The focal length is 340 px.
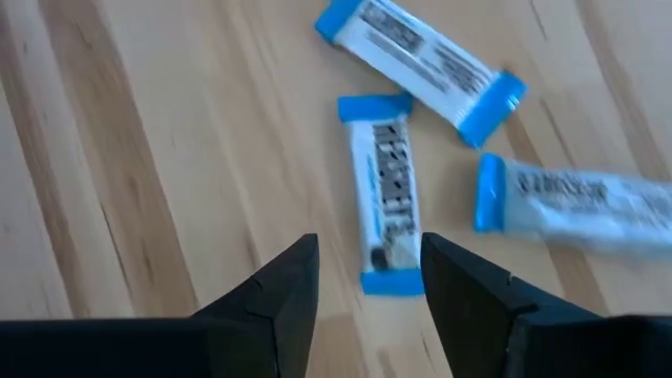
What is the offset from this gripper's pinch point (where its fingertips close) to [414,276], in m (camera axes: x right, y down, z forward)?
(0.022, 0.022, 0.048)

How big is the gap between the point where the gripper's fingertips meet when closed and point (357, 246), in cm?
6.1

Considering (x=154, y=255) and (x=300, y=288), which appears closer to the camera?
(x=300, y=288)

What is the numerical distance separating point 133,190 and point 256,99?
0.302 ft

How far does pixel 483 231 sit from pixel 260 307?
114mm

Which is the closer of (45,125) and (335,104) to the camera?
(335,104)

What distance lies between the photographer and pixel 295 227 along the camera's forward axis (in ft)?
0.579

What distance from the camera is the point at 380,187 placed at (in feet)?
0.515

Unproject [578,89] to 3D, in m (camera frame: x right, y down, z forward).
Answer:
(0.102, -0.044, 0.147)

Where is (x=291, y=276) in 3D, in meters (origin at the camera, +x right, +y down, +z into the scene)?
(-0.011, 0.019, 0.074)

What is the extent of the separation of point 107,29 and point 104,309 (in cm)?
16.6

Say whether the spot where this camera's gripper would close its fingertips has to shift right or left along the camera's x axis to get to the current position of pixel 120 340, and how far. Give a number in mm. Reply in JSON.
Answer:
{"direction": "left", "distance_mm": 33}

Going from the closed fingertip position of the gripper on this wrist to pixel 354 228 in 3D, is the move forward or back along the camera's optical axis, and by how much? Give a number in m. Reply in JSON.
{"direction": "forward", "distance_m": 0.061}

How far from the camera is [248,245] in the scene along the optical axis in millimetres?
183

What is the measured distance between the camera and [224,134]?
0.602ft

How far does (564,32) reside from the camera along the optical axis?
0.483ft

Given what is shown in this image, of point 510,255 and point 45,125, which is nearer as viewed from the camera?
point 510,255

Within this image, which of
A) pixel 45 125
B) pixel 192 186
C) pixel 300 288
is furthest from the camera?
pixel 45 125

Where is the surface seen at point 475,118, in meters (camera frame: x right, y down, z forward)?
(0.058, -0.031, 0.149)

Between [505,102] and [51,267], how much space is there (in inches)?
10.84

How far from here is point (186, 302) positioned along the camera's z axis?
19.2 cm

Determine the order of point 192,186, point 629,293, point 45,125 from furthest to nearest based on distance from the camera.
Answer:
1. point 45,125
2. point 192,186
3. point 629,293

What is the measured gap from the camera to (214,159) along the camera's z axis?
7.29 inches

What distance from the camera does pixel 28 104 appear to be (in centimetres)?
21.1

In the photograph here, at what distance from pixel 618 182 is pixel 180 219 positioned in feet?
0.686

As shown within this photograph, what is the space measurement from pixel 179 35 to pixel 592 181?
214 millimetres

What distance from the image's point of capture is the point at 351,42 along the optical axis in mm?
156
